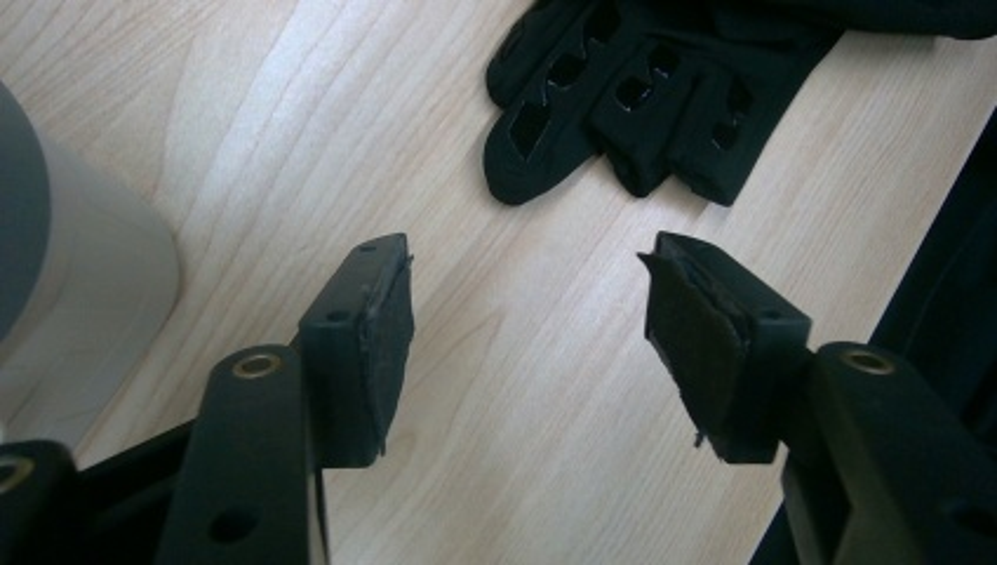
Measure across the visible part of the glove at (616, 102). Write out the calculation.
True span: about 10.9 cm
Endpoints: (494, 102), (788, 102)
Span in the image = 788 - 494 = 294 px
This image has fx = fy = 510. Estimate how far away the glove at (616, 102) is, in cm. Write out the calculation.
Distance = focal length * true span / span in the image = 510 * 10.9 / 294 = 18.9 cm
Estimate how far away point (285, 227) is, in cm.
16.6
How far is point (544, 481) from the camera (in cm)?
17.2
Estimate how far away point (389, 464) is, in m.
0.165
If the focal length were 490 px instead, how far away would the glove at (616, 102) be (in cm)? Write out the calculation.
Distance = focal length * true span / span in the image = 490 * 10.9 / 294 = 18.2 cm
